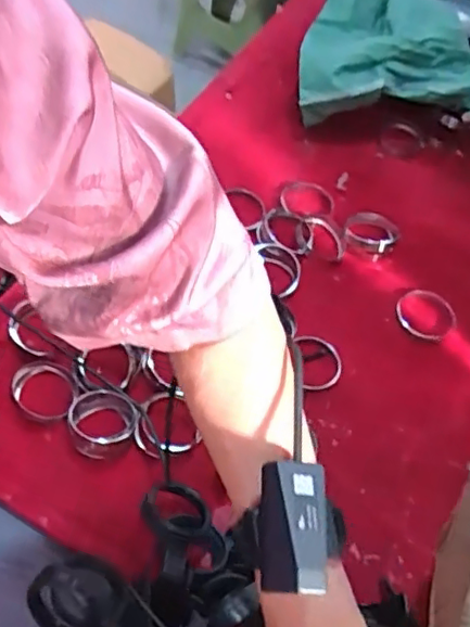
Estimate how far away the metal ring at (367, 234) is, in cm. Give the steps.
Edge pixels: (343, 234), (399, 234)
Actual span ≈ 7.3 cm
Span in the image = 399 − 343 = 56 px
Focal length ≈ 630 px
Distance = focal length × actual span / span in the image = 630 × 7.3 / 56 = 82.1 cm
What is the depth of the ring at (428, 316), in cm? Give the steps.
Edge pixels: (395, 316), (455, 316)
Actual span ≈ 7.6 cm
Span in the image = 455 − 395 = 60 px
Distance = focal length × actual span / span in the image = 630 × 7.6 / 60 = 79.8 cm
